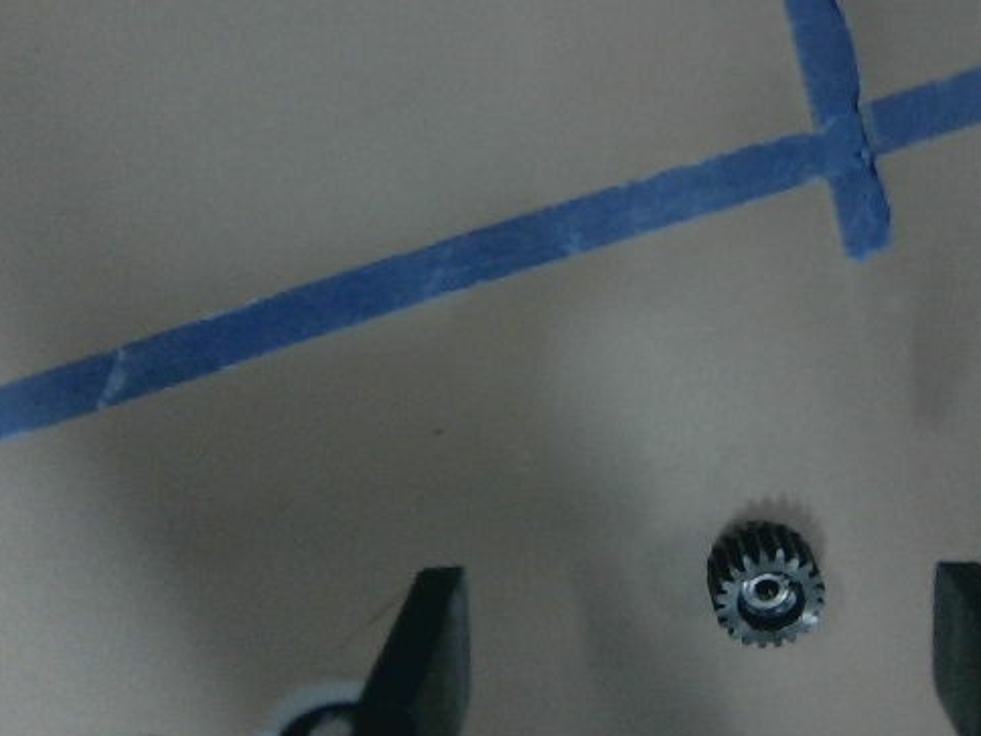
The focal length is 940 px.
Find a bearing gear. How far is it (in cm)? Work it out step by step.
Position in the image: (765, 578)
Edges: (742, 526), (786, 642)
Span in pixels = √((786 − 742)² + (642 − 526)²) = 124 px
Real span ≈ 2.5 cm
Depth = focal length × real span / span in pixels = 940 × 2.5 / 124 = 19.0 cm
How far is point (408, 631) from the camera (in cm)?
12.9
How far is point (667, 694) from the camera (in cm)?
19.7
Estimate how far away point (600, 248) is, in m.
0.172
